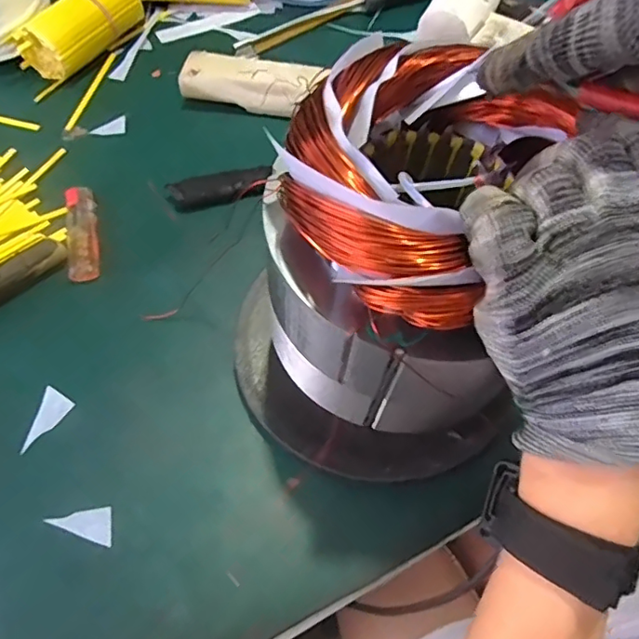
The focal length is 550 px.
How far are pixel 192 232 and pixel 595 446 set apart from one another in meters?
0.324

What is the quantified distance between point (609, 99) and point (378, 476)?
23.0 cm

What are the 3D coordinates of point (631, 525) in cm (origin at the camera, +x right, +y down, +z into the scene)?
(12.0, 8.0, 21.1)

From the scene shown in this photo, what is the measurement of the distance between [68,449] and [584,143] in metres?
0.338

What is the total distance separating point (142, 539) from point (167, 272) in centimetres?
19.0

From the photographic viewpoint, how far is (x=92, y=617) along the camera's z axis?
31.5 cm

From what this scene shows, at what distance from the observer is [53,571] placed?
1.059ft

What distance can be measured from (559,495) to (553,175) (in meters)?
0.126

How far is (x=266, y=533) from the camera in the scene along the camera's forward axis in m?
0.326

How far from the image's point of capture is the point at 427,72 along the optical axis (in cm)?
26.0

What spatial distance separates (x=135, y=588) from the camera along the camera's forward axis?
0.321 metres

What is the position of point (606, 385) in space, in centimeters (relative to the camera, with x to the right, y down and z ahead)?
(10.5, 2.4, 20.1)

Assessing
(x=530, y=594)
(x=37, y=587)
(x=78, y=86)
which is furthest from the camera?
(x=78, y=86)

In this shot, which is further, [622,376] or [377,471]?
[377,471]

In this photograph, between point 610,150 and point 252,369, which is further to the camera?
point 252,369

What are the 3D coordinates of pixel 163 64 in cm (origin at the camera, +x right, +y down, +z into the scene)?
(-15.2, -24.8, 54.1)

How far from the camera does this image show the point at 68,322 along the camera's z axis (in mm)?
402

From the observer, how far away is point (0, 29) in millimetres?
515

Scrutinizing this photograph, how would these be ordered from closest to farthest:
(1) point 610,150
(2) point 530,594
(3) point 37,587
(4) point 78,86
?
(1) point 610,150, (2) point 530,594, (3) point 37,587, (4) point 78,86

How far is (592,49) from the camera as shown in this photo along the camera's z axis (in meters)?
0.185

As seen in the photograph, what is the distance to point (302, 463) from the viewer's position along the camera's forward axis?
0.342 meters

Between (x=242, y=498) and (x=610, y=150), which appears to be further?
(x=242, y=498)

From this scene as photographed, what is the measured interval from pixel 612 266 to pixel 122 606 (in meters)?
0.313
